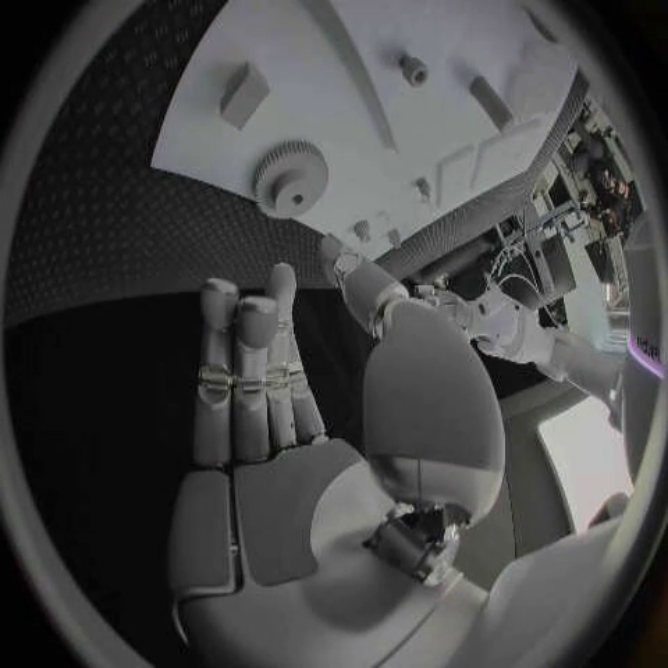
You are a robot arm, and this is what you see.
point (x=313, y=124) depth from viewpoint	96 mm
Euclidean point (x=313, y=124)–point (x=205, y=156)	73 mm
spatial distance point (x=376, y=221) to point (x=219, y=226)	206 mm
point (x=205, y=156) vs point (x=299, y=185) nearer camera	point (x=205, y=156)
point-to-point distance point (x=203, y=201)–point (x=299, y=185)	78 mm
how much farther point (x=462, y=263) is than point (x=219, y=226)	1053 mm
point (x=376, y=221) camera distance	249 mm
